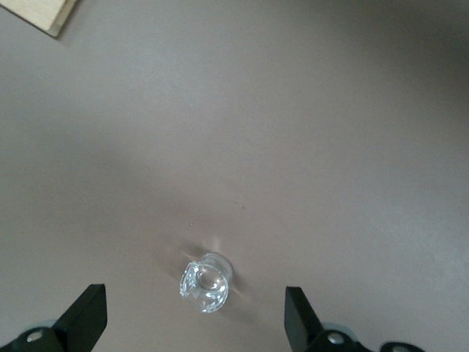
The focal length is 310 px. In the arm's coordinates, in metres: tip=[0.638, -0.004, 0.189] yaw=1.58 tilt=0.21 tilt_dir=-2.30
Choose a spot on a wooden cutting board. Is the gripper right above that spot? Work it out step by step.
Wooden cutting board: pixel (46, 9)
Spot straight below the gripper: (233, 237)
Gap right in the picture ≈ -0.225 m
Gap up in the picture ≈ 0.280 m
Picture right, in the arm's axes = (cos(yaw), sin(yaw)) = (cos(1.58), sin(1.58)) = (-0.009, 1.000)
Picture up, in the arm's axes = (-sin(yaw), cos(yaw)) = (-1.000, -0.009)
Move = gap right × picture right + gap up × picture up = -0.225 × (-0.009, 1.000) + 0.280 × (-1.000, -0.009) = (-0.278, -0.228) m
Goal = tip + move = (0.638, -0.004) + (-0.278, -0.228) = (0.360, -0.232) m
Length of the move = √((-0.278)² + (-0.228)²) = 0.360 m
Lined up (within 0.02 m)? 0.360 ≥ 0.02, so no
